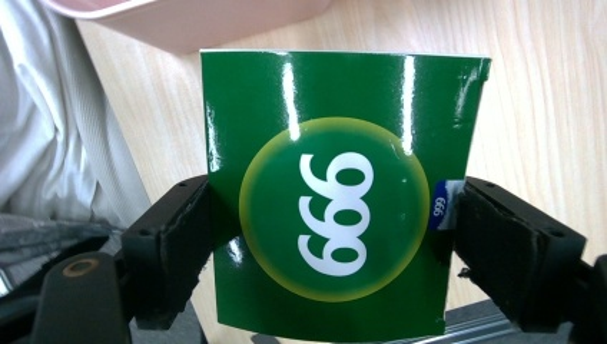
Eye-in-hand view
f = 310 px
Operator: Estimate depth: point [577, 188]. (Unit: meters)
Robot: 0.298 m
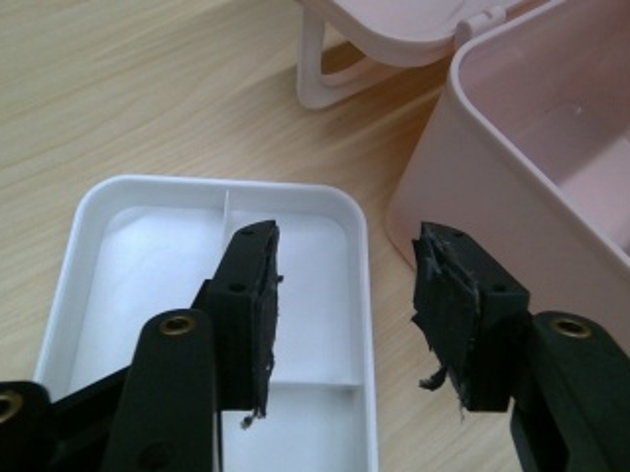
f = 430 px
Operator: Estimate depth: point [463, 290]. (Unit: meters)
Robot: 0.082 m
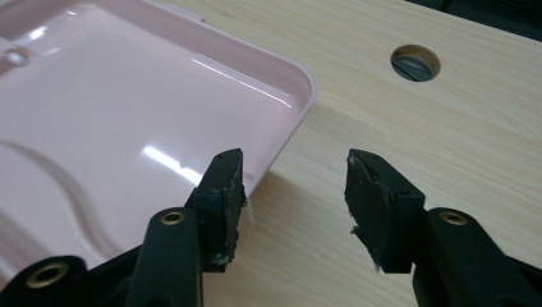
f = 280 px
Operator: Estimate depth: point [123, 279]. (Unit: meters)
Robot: 0.062 m
